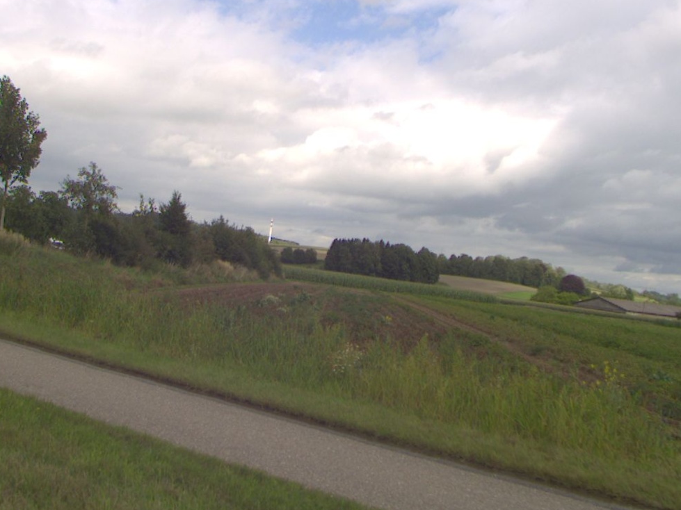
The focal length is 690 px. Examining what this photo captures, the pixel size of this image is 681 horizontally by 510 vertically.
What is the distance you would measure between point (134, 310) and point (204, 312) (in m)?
1.49

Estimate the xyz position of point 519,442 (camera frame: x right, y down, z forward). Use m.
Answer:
(1.99, 2.04, 7.97)

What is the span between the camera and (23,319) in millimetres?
12587

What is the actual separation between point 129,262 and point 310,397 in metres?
34.8

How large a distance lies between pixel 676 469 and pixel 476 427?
2109 millimetres

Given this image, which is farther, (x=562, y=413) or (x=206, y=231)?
(x=206, y=231)

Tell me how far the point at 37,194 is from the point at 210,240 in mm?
22922

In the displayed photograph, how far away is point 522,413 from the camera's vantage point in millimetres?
8646

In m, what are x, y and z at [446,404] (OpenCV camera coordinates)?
(1.33, 1.83, 8.91)

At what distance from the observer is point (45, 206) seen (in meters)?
51.9

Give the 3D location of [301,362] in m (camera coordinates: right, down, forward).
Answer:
(-0.58, 1.53, 10.05)

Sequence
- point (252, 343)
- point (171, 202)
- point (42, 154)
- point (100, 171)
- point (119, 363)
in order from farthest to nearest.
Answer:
1. point (171, 202)
2. point (100, 171)
3. point (42, 154)
4. point (252, 343)
5. point (119, 363)

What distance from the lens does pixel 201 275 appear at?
54800 millimetres

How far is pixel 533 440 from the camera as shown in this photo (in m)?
8.18

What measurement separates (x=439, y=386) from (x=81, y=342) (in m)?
5.85

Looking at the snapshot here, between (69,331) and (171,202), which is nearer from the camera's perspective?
(69,331)

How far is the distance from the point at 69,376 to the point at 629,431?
22.5 feet

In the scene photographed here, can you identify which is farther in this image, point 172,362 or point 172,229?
point 172,229

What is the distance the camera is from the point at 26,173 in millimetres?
29286

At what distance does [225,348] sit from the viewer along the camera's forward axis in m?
10.5

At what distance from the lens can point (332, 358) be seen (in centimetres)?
1015

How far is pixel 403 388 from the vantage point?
30.5 ft

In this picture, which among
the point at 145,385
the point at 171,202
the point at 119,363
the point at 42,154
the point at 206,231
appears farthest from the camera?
the point at 206,231
